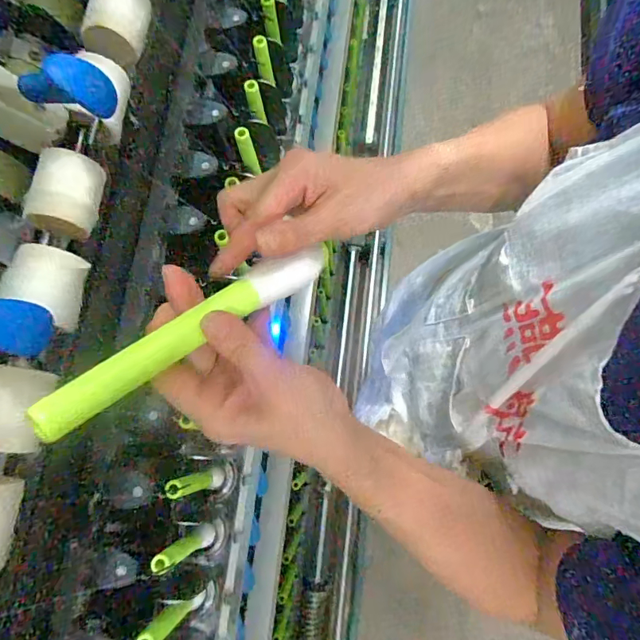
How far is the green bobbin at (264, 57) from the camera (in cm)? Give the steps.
Edges: (258, 35), (268, 83)
Actual size ~ 6.7 cm
Apparent size = sqrt((268 - 258)**2 + (83 - 35)**2) = 49 px
Focal length ~ 450 px
Depth = focal length * actual size / apparent size = 450 * 6.7 / 49 = 61.5 cm
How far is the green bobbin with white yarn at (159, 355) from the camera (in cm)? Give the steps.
Edges: (34, 429), (326, 247)
Actual size ~ 19.2 cm
Apparent size = sqrt((326 - 34)**2 + (429 - 247)**2) = 344 px
Depth = focal length * actual size / apparent size = 450 * 19.2 / 344 = 25.1 cm
